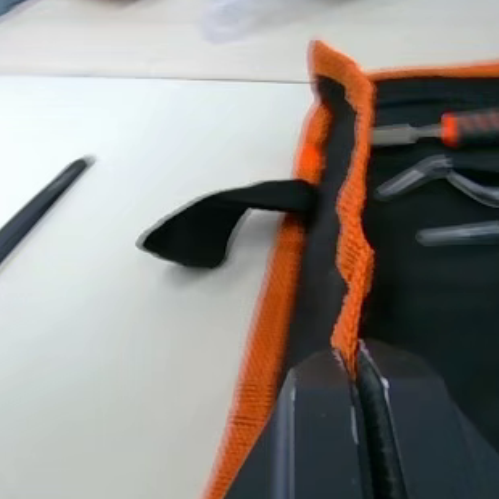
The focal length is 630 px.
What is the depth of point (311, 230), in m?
0.191
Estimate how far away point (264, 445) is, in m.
0.070
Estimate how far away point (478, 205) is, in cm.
18.6
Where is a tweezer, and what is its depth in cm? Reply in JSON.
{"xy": [5, 242], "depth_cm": 23.2}
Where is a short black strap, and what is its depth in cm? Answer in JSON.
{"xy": [190, 239], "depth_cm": 19.3}
